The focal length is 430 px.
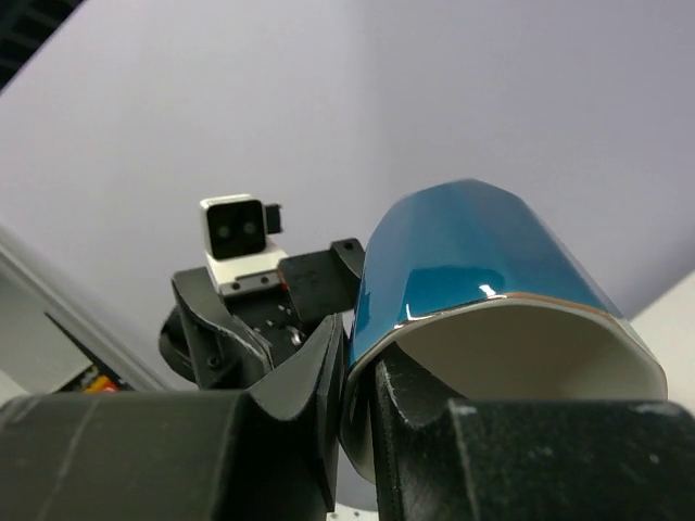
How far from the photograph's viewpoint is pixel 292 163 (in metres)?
0.657

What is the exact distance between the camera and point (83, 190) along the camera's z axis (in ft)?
2.193

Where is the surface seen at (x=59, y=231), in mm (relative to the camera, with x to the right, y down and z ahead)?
(-482, -58, 685)

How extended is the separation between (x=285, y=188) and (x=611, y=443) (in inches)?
26.07

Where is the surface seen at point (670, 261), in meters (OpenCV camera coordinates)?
(0.515, -0.010, 0.692)

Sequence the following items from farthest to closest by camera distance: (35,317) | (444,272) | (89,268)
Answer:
1. (35,317)
2. (89,268)
3. (444,272)

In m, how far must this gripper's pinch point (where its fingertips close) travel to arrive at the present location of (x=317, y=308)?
0.124

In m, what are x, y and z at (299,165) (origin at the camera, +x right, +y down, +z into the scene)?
(-0.088, -0.157, 0.658)

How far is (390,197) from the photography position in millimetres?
668

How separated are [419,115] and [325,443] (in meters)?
0.617

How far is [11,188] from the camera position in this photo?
0.669 metres

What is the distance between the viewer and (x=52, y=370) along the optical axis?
2.842 meters

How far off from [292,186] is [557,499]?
0.662 metres

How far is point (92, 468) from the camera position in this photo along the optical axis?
0.031 meters

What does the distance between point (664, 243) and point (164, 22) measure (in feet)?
2.759

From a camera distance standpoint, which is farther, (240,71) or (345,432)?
(240,71)

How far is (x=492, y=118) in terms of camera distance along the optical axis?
25.10 inches

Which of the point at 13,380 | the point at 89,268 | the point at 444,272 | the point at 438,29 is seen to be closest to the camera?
the point at 444,272

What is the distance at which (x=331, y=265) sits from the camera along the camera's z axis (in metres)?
0.299

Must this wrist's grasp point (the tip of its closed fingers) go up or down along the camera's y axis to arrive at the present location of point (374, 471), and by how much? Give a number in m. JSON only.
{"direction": "down", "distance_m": 0.039}

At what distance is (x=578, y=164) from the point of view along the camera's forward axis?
2.146 ft

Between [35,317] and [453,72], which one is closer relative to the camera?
[453,72]

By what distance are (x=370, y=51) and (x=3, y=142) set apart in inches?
22.77

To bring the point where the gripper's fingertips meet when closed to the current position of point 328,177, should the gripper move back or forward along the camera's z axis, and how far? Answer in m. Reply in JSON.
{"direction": "forward", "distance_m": 0.513}

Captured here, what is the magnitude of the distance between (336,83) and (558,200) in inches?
15.26

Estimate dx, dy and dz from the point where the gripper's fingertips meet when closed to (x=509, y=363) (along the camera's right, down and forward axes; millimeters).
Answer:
(57, 17, 5)
